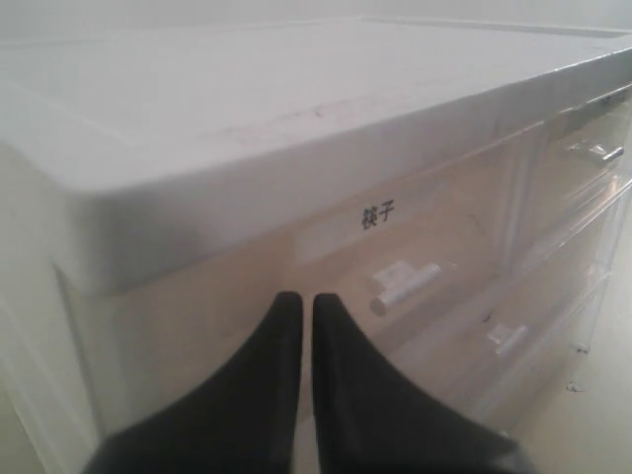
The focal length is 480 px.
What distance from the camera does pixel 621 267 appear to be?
19.18 inches

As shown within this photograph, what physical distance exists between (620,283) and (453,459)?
1.616ft

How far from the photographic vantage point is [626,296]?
0.443 metres

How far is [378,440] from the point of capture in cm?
5.7

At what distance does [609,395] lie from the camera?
13.34 inches

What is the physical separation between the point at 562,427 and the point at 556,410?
0.045 ft

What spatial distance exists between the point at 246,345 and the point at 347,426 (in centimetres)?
3.2

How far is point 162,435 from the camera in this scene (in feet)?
0.185

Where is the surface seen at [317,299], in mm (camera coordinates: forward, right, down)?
(111, 1, 19)

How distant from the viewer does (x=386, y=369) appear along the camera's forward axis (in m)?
0.081

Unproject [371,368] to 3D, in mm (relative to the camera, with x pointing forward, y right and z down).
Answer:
(81, 10, 25)

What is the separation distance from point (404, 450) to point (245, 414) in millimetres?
21

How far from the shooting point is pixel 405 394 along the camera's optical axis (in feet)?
0.239

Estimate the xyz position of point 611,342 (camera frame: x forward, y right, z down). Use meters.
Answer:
(0.387, 0.235, 0.100)

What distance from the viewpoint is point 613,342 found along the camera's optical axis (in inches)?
15.24

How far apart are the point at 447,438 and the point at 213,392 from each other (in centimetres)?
3.3

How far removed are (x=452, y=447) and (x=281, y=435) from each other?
0.020 meters

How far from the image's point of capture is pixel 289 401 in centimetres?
7.4
